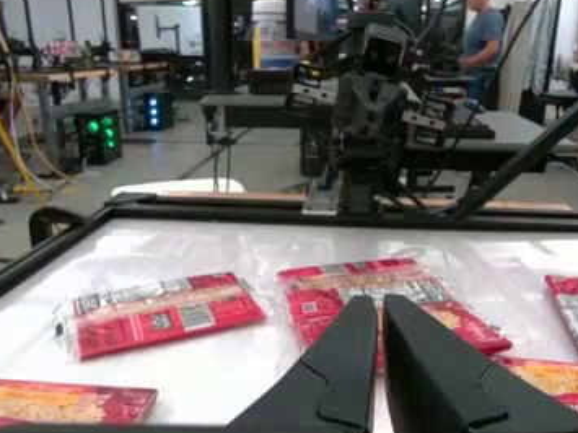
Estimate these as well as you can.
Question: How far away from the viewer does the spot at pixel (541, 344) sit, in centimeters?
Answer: About 42.9 centimetres from the camera.

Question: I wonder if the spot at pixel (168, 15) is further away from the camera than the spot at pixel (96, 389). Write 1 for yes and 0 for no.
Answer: 1

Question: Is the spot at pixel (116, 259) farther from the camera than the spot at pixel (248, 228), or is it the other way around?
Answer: The spot at pixel (248, 228) is deeper.

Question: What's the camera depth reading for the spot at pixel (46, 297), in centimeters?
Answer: About 54.4 centimetres from the camera.

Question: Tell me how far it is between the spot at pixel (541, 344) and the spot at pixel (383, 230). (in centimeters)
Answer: I get 32.0 centimetres.

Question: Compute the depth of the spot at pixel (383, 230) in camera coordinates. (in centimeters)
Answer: 72.5 centimetres, roughly.

